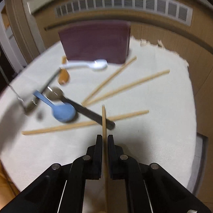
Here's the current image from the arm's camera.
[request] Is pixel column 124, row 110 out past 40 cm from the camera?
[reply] Nope.
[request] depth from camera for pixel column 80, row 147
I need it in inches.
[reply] Looks like 5.5 in.
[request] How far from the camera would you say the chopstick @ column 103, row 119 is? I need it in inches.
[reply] The depth is 6.2 in.
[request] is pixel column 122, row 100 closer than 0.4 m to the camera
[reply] Yep.
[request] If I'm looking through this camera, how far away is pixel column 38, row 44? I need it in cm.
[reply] Pixel column 38, row 44 sits about 46.4 cm away.
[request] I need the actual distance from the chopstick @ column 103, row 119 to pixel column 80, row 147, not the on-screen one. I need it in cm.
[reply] They're about 5.6 cm apart.
